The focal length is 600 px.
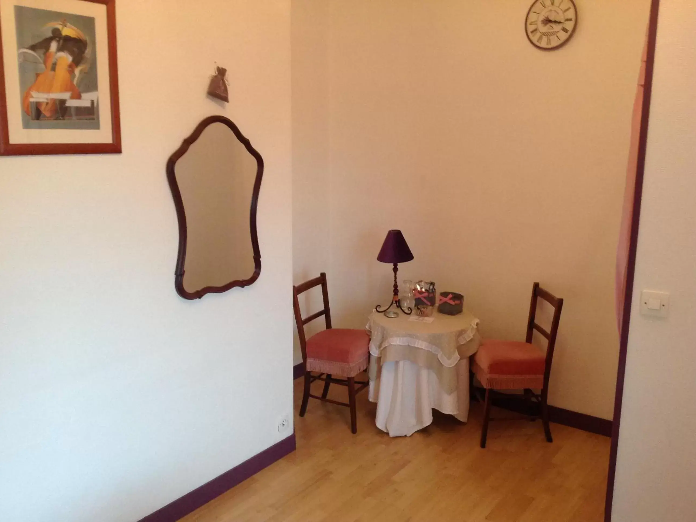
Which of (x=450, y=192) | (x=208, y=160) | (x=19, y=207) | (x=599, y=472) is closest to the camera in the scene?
(x=19, y=207)

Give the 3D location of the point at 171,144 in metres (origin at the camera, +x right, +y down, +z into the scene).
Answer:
(-0.69, -0.46, 2.34)

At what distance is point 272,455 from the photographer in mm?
3033

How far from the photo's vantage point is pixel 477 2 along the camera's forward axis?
3467 mm

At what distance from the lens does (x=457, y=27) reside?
140 inches

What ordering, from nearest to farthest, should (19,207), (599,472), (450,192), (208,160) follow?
(19,207), (208,160), (599,472), (450,192)

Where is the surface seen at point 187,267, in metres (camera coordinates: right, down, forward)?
(-0.66, 0.03, 2.44)

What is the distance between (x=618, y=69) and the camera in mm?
3062

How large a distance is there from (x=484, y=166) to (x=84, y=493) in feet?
8.75

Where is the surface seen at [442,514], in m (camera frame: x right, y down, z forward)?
(0.42, 1.12, 2.64)

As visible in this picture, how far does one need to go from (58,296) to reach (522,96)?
261 cm

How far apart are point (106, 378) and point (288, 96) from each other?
1.52 metres

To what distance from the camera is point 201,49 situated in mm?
2417

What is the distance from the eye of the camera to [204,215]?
97.7 inches

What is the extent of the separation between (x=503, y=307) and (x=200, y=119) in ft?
7.04

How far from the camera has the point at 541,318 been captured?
3483 millimetres

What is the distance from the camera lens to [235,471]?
2.83 metres

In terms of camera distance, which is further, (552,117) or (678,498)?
(552,117)

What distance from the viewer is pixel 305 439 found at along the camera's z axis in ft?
10.8

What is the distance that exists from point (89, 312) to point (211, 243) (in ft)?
1.92

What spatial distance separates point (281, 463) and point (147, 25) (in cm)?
212

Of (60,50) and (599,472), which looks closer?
(60,50)

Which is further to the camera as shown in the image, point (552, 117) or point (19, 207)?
point (552, 117)
